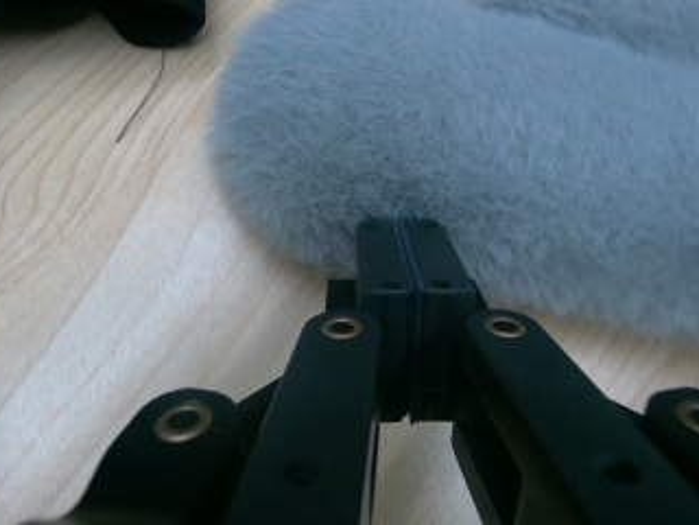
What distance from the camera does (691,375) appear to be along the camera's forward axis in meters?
0.108

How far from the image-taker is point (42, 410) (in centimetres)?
10.5

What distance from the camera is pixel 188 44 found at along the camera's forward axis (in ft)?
0.463

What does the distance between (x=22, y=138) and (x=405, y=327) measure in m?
0.116

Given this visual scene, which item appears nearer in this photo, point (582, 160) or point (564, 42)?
point (582, 160)

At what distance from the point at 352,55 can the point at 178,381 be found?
0.309ft

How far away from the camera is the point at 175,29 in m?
0.136

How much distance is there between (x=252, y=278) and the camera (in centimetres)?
11.7

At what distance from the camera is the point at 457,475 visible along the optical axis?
10.3cm

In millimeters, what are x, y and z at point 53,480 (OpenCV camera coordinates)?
(-62, 46, 100)

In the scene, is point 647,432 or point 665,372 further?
point 665,372

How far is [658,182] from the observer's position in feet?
0.357

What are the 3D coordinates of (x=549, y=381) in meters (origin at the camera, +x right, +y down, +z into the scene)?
(0.026, 0.016, 0.061)

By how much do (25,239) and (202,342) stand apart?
0.172 ft

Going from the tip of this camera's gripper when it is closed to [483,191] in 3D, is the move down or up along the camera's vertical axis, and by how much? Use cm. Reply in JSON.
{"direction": "up", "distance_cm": 2.3}

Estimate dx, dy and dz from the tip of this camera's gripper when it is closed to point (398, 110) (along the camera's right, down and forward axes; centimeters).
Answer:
(-0.1, -4.5, 0.6)

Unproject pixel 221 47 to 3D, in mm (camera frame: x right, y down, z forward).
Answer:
(-38, -64, 142)

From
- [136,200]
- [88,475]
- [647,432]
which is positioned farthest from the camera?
[136,200]

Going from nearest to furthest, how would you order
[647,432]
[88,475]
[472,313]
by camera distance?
1. [647,432]
2. [472,313]
3. [88,475]

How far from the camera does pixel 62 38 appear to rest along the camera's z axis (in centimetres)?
13.9

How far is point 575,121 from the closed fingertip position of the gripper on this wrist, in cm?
6.2

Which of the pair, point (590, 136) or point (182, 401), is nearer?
point (182, 401)

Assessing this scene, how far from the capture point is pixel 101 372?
0.108m

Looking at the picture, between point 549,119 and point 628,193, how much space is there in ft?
0.090

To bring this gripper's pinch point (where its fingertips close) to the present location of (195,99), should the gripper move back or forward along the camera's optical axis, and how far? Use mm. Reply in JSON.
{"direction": "forward", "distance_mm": 22}

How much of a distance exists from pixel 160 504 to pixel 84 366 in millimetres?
72

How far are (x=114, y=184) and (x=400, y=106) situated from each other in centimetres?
7.7
